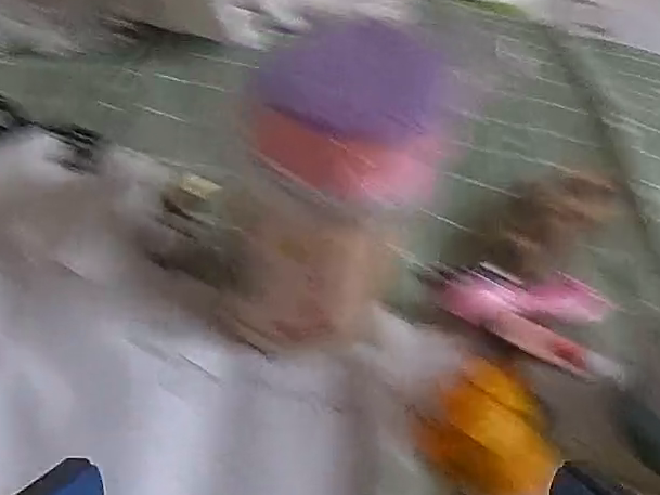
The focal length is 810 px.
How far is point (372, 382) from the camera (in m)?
0.36
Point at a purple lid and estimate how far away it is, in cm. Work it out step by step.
Position in the image: (367, 78)
Opposite edges: (263, 64), (450, 93)
Apparent size = sqrt((450 - 263)^2 + (93 - 64)^2) = 189 px
Physical size ≈ 7.6 cm
Depth = focal length * physical size / apparent size = 810 * 7.6 / 189 = 32.6 cm
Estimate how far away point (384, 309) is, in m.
0.40
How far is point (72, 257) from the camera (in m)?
0.38
